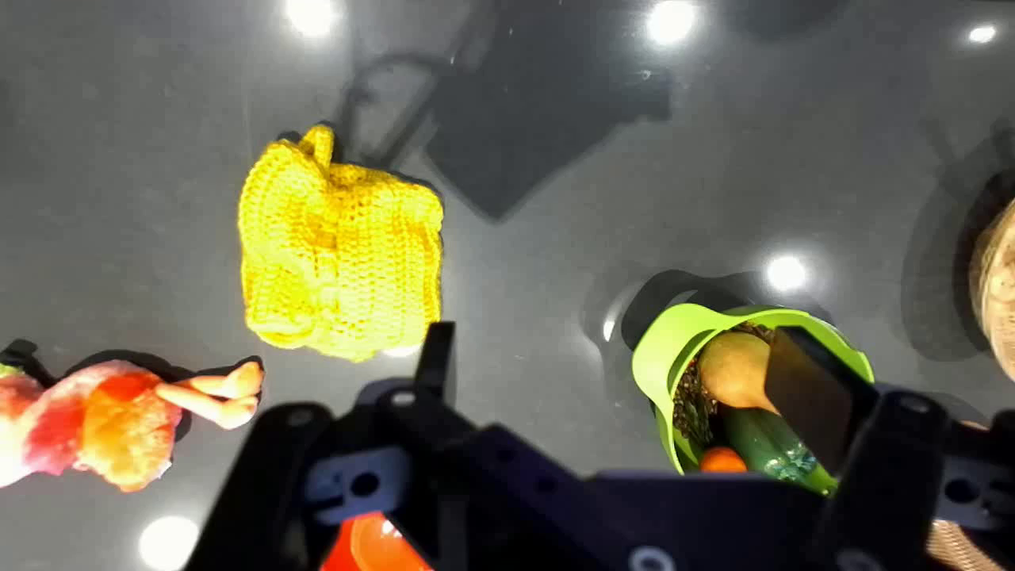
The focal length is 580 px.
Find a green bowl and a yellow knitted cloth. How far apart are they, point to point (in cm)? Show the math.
Green bowl: pixel (688, 323), depth ≈ 47.0 cm
Yellow knitted cloth: pixel (339, 224), depth ≈ 47.3 cm
Gap in the image plane ≈ 29.4 cm
Depth gap = 47.3 − 47.0 = 0.3 cm
Distance = √(gap in the image plane² + depth gap²) = √(29.4² + 0.3²) = 29.4 cm
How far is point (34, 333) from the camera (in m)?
0.479
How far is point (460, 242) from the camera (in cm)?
51.4
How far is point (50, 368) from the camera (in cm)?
48.6
